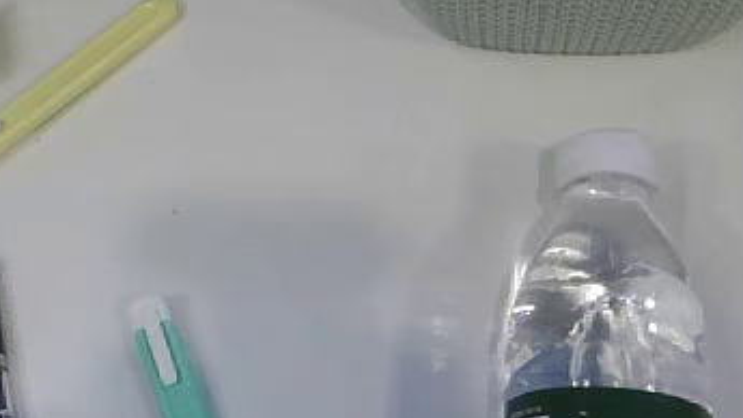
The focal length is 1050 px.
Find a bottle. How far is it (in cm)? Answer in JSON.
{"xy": [599, 352], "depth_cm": 31.3}
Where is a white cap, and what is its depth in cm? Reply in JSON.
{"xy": [614, 151], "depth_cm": 34.8}
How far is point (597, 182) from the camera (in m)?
0.349
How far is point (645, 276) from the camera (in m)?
0.327
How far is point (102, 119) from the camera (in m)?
0.440
